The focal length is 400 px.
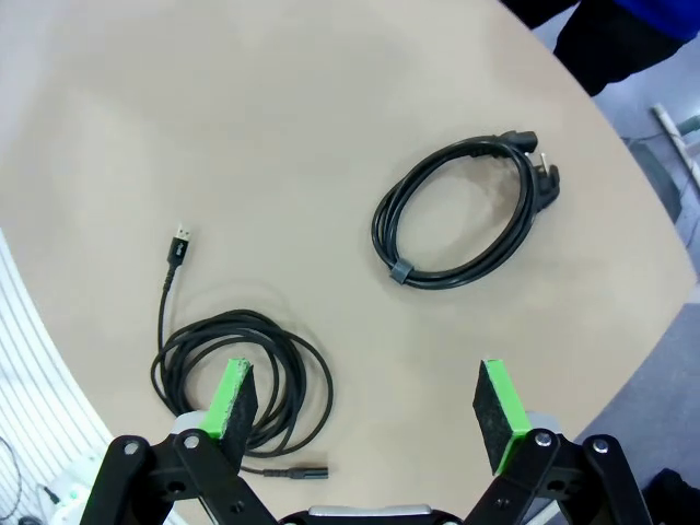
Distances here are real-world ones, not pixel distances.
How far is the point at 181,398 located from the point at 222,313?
0.083 metres

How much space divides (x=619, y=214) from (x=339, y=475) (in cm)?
37.0

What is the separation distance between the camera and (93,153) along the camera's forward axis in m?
0.327

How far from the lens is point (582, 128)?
0.340 m

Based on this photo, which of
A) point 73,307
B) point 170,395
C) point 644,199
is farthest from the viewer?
point 644,199

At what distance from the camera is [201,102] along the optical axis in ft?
1.089

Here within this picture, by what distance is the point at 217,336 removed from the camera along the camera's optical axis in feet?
0.998

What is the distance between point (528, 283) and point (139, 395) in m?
0.368

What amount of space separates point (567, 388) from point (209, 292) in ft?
1.110

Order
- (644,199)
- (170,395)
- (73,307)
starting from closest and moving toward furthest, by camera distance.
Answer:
(170,395) → (73,307) → (644,199)

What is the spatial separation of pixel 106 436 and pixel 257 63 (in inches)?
15.41

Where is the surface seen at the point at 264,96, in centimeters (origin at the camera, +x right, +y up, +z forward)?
(-8.0, 15.9, 33.3)

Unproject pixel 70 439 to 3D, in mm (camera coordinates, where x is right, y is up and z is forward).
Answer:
(-293, -176, 312)

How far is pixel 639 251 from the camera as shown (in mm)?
335

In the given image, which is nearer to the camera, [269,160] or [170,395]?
[170,395]

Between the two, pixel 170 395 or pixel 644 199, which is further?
pixel 644 199

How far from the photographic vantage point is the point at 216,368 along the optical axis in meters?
0.318

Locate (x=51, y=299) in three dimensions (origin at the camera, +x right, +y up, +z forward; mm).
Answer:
(-302, -29, 318)

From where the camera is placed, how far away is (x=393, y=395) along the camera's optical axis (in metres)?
0.322

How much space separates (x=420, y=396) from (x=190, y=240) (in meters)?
0.239

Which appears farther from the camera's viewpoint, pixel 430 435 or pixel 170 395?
pixel 430 435

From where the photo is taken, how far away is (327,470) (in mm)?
302

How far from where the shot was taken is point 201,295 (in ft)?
1.056
